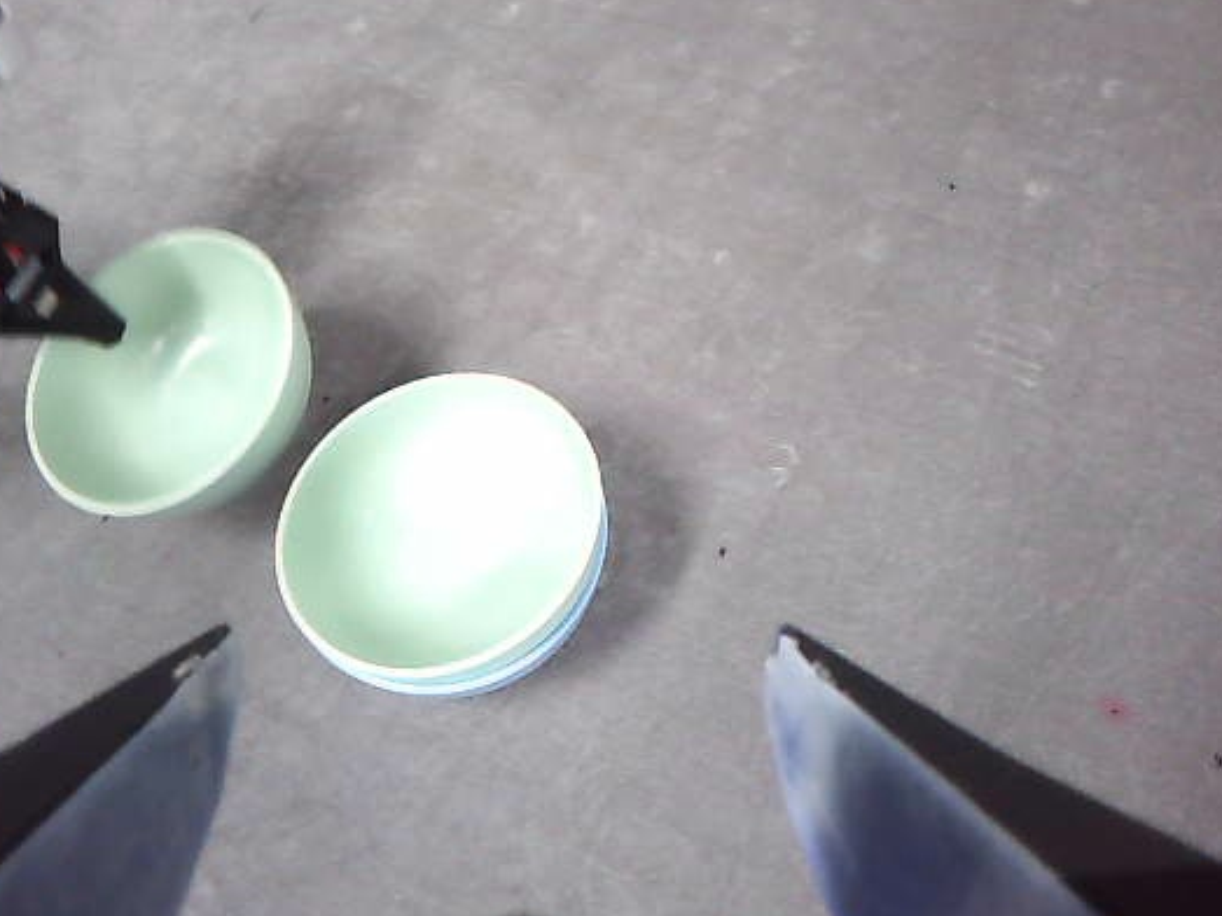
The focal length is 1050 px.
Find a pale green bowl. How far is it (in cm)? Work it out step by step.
Location: (169, 419)
Edge pixels: (75, 506), (268, 263)
Apparent size = sqrt((268 - 75)^2 + (506 - 263)^2) = 310 px
True size ≈ 14.6 cm
Distance from the camera = focal length * true size / apparent size = 1050 * 14.6 / 310 = 49.5 cm
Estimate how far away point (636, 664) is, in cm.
44.5
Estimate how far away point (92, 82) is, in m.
0.705
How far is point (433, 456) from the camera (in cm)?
48.1
